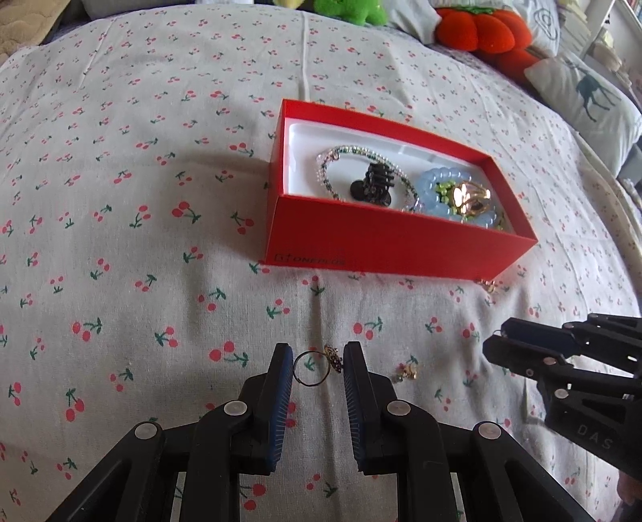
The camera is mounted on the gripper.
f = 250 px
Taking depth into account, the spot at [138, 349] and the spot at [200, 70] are 30.1 centimetres apart.
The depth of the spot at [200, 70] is 25.6 centimetres.
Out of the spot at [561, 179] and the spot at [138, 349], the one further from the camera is the spot at [561, 179].
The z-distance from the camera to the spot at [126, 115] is 20.3 centimetres.
